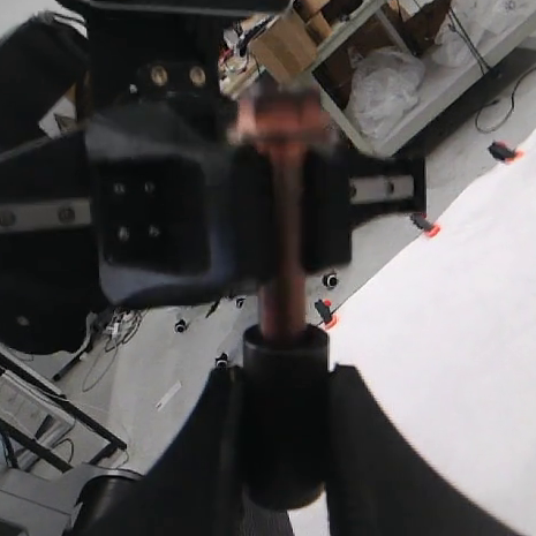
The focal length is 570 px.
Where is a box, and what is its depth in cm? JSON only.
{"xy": [282, 48], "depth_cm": 240.0}
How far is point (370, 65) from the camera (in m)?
3.074
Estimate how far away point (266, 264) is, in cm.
9.9
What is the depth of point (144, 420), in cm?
277.0
